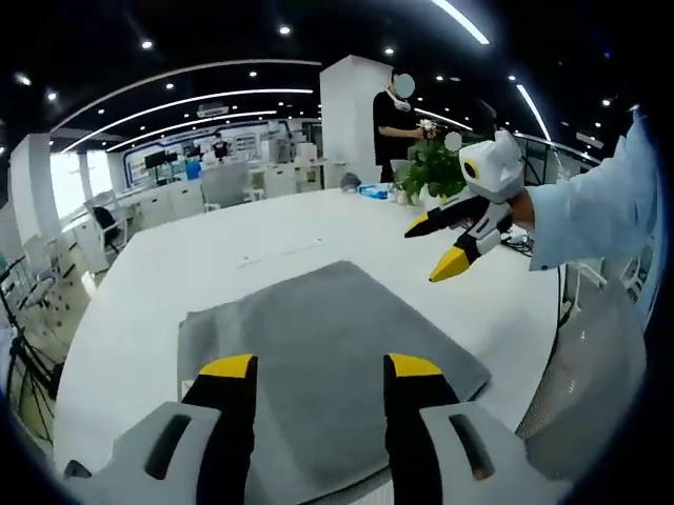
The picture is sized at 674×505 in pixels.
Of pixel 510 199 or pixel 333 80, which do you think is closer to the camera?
pixel 510 199

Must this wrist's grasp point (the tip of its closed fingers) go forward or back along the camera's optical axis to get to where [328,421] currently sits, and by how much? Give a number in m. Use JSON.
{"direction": "forward", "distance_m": 0.060}

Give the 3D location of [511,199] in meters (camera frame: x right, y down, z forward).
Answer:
(0.218, -0.068, 0.195)

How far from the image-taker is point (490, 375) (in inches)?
8.04

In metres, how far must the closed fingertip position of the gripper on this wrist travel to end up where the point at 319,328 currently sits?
0.194

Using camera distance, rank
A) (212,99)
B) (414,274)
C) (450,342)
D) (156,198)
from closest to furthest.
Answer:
(450,342) < (414,274) < (156,198) < (212,99)

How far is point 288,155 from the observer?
329.6cm

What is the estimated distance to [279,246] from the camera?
1.879 feet

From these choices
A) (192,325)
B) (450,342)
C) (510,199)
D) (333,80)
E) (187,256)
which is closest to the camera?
(510,199)

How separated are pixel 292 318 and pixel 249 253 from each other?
28.1 cm

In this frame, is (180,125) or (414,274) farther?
(180,125)

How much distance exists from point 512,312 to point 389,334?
0.256m

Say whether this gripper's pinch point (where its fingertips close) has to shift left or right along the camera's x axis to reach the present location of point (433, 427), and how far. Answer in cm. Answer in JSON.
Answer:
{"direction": "right", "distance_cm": 3.5}

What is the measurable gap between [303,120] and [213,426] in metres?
6.885

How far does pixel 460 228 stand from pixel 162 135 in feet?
24.410

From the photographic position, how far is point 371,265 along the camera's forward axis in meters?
0.476

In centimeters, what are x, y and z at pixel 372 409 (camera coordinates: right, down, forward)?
(4.6, 16.6, 19.6)

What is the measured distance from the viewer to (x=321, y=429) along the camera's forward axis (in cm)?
17.6

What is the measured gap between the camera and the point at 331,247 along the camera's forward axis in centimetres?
56.0

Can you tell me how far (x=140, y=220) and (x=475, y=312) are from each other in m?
3.125

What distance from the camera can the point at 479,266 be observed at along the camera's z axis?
1.486ft

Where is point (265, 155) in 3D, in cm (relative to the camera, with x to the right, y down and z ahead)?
(-106.3, -168.4, 336.8)

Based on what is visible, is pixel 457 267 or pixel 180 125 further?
pixel 180 125

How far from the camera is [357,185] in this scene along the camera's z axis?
1.140 metres

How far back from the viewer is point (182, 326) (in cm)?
30.3

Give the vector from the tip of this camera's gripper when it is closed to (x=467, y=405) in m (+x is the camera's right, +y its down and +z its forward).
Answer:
(0.053, 0.004, -0.069)

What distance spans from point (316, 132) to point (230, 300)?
635.9 centimetres
